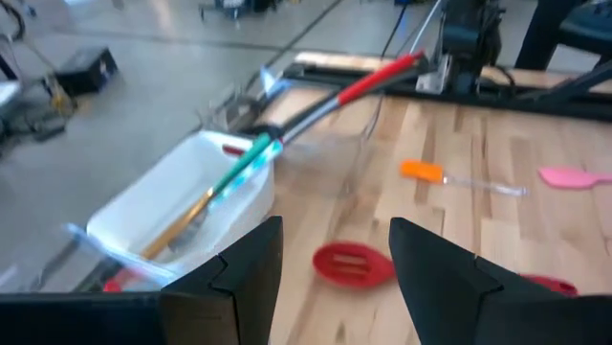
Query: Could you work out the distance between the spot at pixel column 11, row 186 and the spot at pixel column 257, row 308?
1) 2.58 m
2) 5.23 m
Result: 1
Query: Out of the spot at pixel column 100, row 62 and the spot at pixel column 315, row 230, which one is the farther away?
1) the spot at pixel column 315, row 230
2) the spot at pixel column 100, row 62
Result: 2
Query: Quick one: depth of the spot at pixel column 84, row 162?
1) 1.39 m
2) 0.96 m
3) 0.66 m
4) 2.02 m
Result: 4
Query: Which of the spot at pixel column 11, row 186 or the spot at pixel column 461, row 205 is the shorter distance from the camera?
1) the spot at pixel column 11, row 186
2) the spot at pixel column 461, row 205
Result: 2
